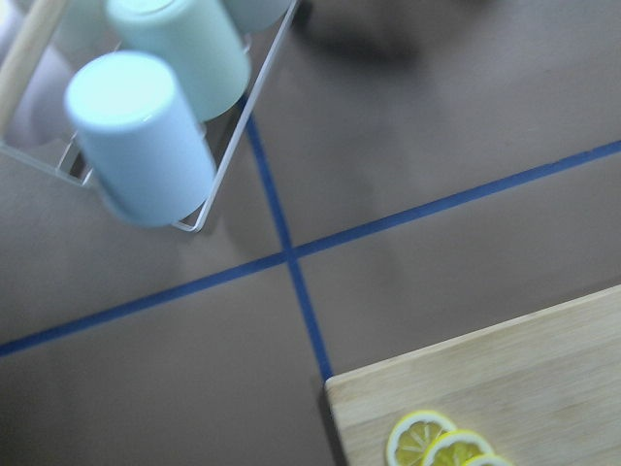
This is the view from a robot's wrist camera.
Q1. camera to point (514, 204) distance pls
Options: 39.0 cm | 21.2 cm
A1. 39.0 cm

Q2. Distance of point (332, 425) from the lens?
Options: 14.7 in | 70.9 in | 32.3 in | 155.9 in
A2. 14.7 in

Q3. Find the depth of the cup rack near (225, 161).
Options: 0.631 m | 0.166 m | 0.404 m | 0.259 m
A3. 0.404 m

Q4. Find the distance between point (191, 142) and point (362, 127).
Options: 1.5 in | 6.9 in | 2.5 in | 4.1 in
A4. 6.9 in

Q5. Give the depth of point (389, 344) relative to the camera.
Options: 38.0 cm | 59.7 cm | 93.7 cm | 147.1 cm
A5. 38.0 cm

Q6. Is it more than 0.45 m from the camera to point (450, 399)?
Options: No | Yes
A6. No

